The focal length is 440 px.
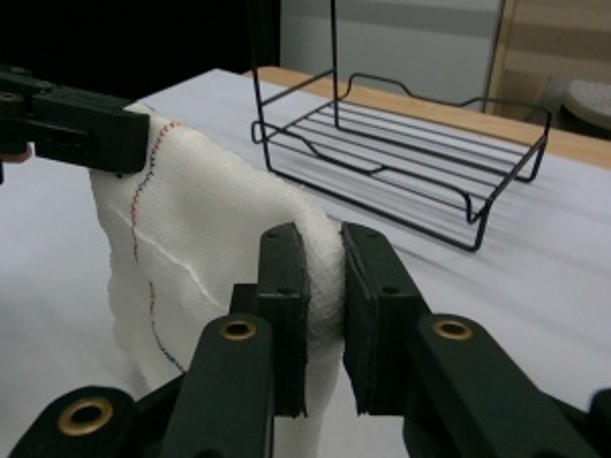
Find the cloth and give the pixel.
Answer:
(197, 240)

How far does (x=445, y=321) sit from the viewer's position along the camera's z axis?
0.072 m

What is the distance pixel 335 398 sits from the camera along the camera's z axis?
8.87 inches

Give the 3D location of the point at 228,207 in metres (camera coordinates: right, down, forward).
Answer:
(-0.026, -0.007, 0.146)

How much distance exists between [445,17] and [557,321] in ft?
4.549

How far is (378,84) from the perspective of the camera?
1.654m

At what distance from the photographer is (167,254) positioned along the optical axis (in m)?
0.167

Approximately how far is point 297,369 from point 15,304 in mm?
289

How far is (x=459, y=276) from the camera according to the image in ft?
0.952

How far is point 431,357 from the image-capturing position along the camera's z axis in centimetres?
6.4

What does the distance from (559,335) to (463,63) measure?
54.33 inches

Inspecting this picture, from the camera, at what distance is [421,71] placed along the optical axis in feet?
5.076

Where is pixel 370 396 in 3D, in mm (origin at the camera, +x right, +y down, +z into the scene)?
(12, 31, 81)

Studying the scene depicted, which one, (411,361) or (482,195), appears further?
(482,195)

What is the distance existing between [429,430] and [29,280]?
324 millimetres

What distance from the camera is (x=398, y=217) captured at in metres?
0.340

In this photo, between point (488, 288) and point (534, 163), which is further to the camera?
point (534, 163)

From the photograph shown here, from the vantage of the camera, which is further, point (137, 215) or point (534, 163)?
point (534, 163)
